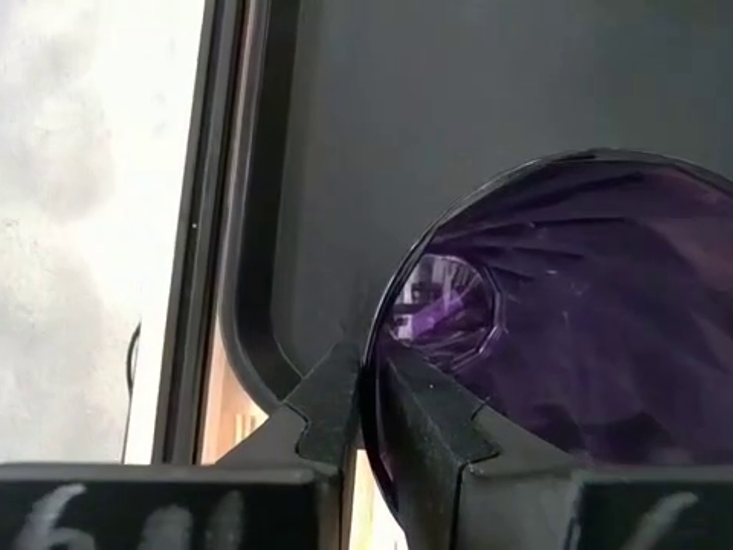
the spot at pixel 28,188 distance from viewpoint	123.0 cm.
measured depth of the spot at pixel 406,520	8.3 cm.
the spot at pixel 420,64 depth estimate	27.3 cm.
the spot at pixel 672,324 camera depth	12.7 cm.
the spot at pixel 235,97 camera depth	26.2 cm.
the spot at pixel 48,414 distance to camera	115.4 cm.
